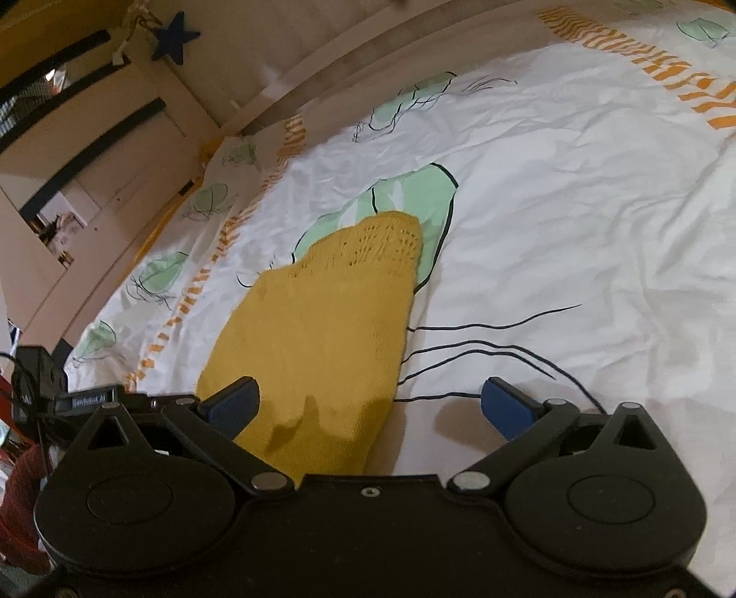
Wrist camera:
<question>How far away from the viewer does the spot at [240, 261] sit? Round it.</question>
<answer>0.50 m</answer>
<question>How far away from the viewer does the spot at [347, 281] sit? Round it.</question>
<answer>0.25 m</answer>
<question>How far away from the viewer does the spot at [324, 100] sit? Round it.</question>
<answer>0.92 m</answer>
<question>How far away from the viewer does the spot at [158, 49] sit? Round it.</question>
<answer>0.86 m</answer>
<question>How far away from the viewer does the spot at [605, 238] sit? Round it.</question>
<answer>0.16 m</answer>
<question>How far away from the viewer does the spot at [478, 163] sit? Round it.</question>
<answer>0.28 m</answer>
